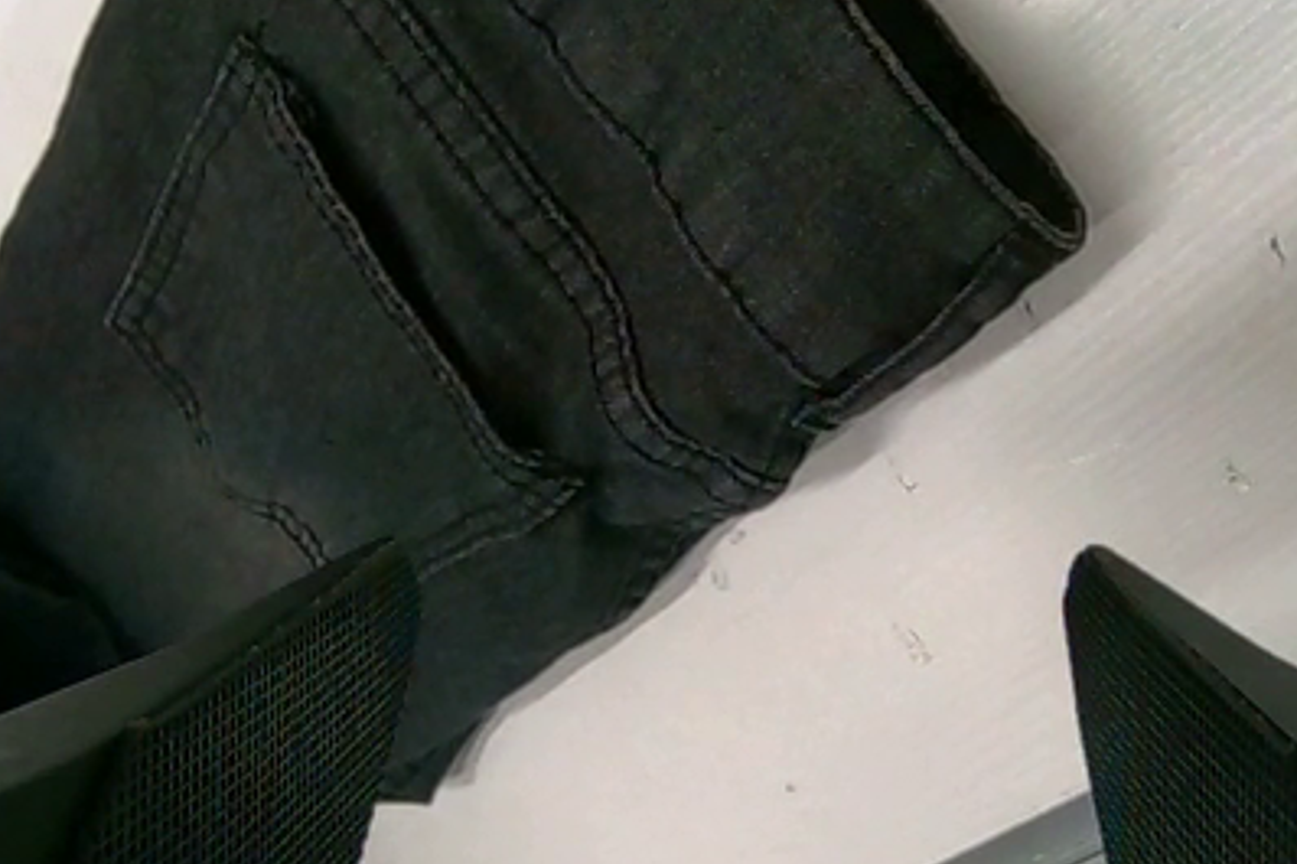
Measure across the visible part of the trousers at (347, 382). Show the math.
True span ≈ 17.7 cm
Endpoints: (79, 64), (571, 647)
Span in pixels = sqrt((571 - 79)^2 + (647 - 64)^2) = 763 px
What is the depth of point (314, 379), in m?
0.300
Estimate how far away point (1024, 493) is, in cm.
28.9
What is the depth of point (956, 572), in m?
0.306
